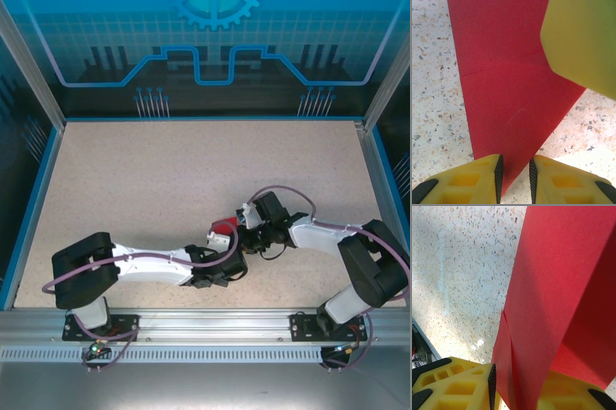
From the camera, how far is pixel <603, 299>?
8.1cm
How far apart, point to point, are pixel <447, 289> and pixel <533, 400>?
20.1cm
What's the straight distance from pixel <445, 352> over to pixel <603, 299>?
26.6cm
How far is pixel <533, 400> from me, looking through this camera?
6.3cm
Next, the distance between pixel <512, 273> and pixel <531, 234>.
3.7cm
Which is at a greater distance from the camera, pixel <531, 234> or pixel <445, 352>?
pixel <445, 352>
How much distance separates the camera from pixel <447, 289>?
22.7cm
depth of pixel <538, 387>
6.3cm
